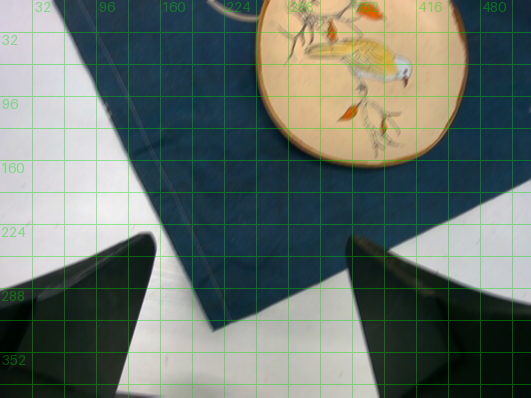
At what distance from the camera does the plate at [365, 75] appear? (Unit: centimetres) 30.3 cm.
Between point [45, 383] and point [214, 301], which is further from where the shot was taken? Point [214, 301].
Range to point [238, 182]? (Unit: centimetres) 29.5 cm.
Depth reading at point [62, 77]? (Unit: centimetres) 28.1 cm.
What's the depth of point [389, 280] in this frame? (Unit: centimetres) 10.0 cm.
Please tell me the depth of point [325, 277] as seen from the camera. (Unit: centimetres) 30.5 cm.
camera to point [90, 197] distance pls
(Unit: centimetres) 28.4 cm.
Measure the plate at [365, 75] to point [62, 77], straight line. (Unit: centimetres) 27.4 cm.
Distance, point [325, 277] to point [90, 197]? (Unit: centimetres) 22.5 cm.
